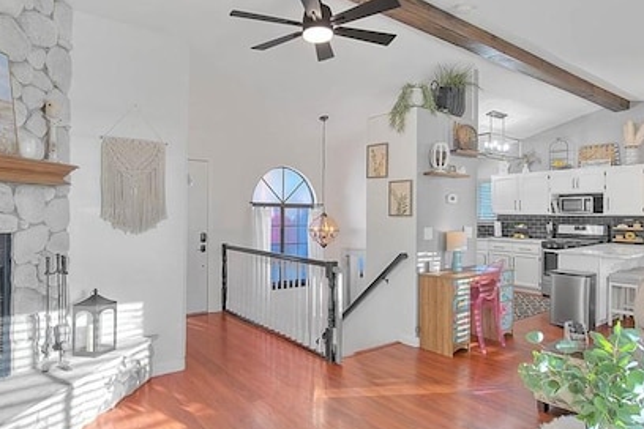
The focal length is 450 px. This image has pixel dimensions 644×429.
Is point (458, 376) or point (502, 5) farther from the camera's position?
point (458, 376)

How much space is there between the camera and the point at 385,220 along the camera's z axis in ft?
16.4

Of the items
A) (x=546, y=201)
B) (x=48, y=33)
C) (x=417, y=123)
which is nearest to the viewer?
(x=48, y=33)

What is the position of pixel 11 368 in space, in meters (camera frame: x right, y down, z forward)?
(-1.97, 0.98, 2.84)

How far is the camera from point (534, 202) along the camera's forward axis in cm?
772

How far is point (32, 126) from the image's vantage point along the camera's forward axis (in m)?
2.95

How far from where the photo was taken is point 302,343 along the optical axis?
4561 millimetres

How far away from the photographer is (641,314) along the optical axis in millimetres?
3040

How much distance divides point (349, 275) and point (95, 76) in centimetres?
478

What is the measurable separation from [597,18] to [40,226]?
421 cm

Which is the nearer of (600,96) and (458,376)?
(458,376)

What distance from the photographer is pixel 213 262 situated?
19.8ft

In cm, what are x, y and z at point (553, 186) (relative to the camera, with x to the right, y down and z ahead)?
(380, -46, 746)

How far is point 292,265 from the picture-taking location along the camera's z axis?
20.1 ft

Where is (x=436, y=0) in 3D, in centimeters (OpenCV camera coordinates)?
(84, -157, 330)

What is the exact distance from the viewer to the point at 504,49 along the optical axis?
4156mm

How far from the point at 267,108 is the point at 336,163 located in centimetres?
173

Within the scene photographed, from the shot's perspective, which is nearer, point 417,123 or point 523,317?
point 417,123

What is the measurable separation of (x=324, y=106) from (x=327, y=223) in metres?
1.65

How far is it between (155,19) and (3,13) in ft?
3.46

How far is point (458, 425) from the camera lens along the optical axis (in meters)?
3.00

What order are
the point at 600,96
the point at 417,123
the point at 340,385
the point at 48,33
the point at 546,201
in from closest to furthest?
the point at 48,33, the point at 340,385, the point at 417,123, the point at 600,96, the point at 546,201

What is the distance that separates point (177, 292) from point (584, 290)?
4.51 meters
